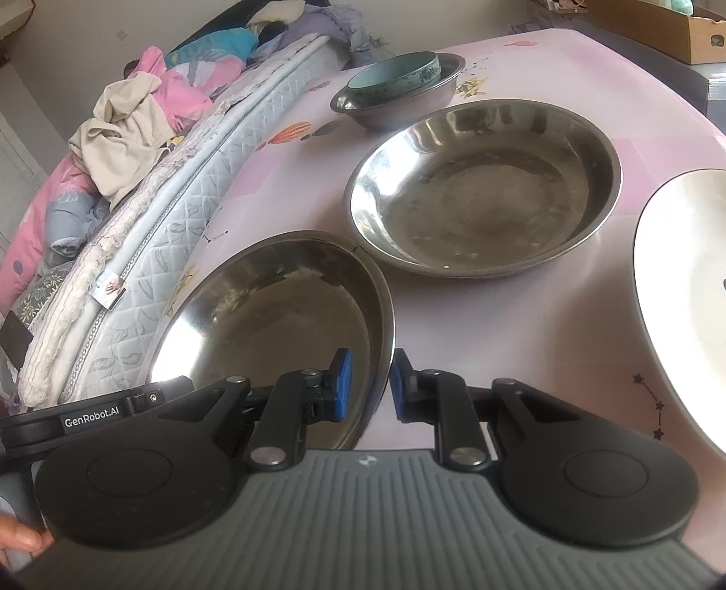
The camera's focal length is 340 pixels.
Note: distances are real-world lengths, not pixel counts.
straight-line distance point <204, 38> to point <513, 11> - 162cm
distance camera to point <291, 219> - 32cm
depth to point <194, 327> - 22cm
